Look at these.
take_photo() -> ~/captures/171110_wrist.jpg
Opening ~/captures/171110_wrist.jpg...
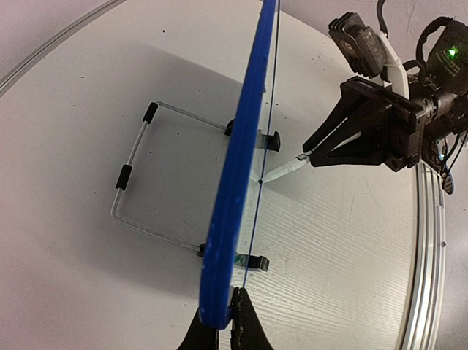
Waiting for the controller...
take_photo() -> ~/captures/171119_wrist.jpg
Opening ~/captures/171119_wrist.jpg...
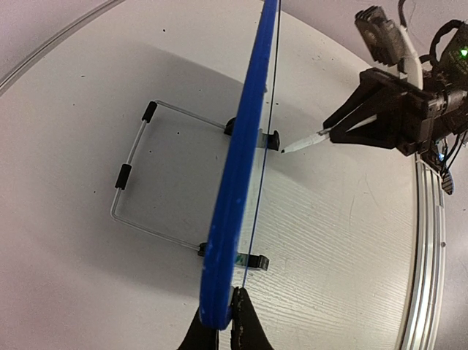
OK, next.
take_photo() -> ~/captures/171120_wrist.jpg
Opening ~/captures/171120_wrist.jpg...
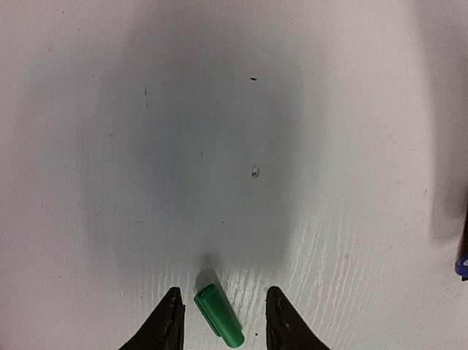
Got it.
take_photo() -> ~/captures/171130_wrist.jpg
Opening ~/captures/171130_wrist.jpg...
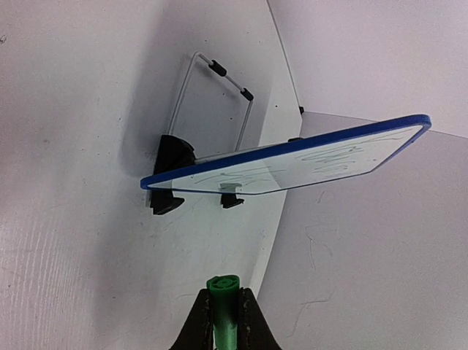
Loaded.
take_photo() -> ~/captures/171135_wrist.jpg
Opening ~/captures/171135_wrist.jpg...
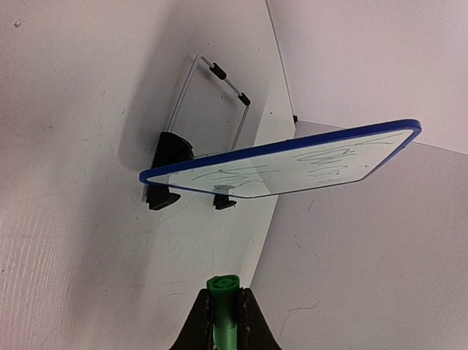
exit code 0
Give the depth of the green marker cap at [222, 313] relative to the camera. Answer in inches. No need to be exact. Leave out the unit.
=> 3
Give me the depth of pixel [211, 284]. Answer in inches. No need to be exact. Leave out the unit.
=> 3
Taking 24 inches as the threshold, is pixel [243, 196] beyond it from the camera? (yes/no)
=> No.
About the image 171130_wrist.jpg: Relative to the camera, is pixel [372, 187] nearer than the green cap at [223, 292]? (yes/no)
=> No.
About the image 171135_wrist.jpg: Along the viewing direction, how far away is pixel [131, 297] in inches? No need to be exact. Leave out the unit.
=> 9
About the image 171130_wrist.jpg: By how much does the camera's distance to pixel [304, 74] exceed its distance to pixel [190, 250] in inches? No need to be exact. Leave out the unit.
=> 15
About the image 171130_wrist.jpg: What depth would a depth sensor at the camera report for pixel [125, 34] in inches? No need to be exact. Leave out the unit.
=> 7
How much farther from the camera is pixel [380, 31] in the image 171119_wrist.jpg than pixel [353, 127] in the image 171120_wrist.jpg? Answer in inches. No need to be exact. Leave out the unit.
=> 2
